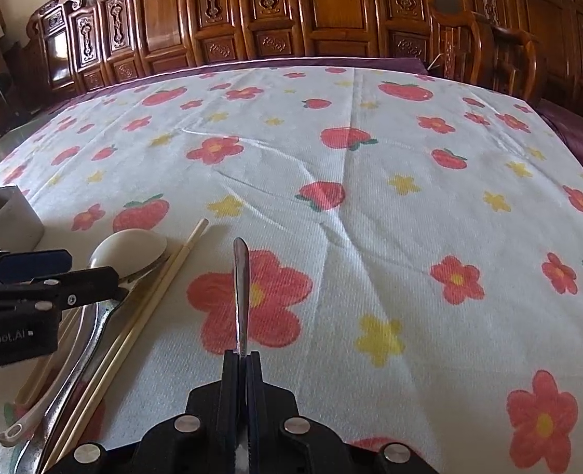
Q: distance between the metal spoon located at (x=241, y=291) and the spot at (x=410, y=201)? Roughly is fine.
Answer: 6 inches
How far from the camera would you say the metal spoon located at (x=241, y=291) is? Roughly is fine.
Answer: 6 inches or so.
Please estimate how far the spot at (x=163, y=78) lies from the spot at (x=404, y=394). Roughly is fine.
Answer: 50 inches
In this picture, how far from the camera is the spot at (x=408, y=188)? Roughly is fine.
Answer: Roughly 9 inches.
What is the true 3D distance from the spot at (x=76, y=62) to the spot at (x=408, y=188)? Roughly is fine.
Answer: Best guess: 69 inches.
